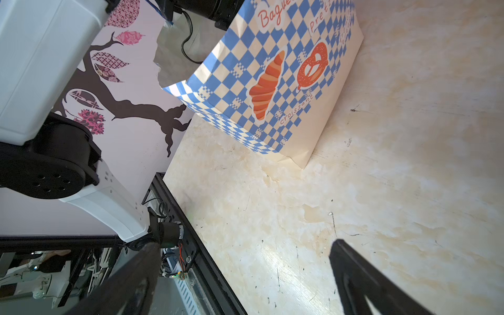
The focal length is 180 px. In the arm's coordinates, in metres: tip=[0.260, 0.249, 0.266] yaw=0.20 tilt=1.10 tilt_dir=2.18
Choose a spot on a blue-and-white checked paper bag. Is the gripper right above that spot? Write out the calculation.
Blue-and-white checked paper bag: pixel (308, 32)
Spot straight below the gripper: (343, 248)
Gap right in the image ≈ 0.053 m, ignoring height (the point only appears left of the landing spot because of the viewpoint)
Gap up in the image ≈ 0.188 m
Image right, in the arm's axes = (cos(yaw), sin(yaw)) = (cos(0.20), sin(0.20)) = (0.980, 0.199)
Image up, in the arm's axes = (-sin(yaw), cos(yaw)) = (-0.199, 0.980)
Move = gap right × image right + gap up × image up = 0.053 × (0.980, 0.199) + 0.188 × (-0.199, 0.980) = (0.015, 0.195) m
Goal = tip + move = (0.260, 0.249) + (0.015, 0.195) = (0.275, 0.444) m
Distance to move = √(0.015² + 0.195²) = 0.196 m
Lined up (within 0.02 m)? 0.196 ≥ 0.02, so no
